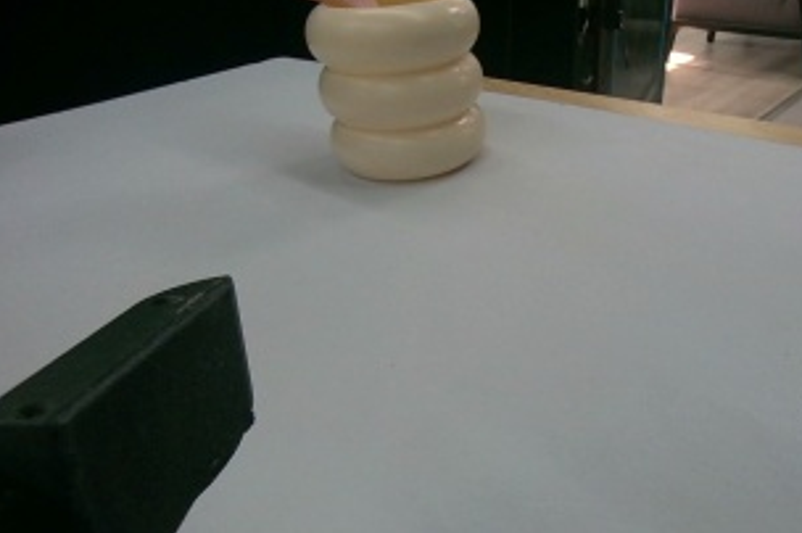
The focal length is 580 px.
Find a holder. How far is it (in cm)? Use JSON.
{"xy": [402, 91], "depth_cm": 32.5}
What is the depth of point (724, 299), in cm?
24.2
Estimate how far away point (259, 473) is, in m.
0.18
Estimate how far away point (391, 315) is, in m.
0.25
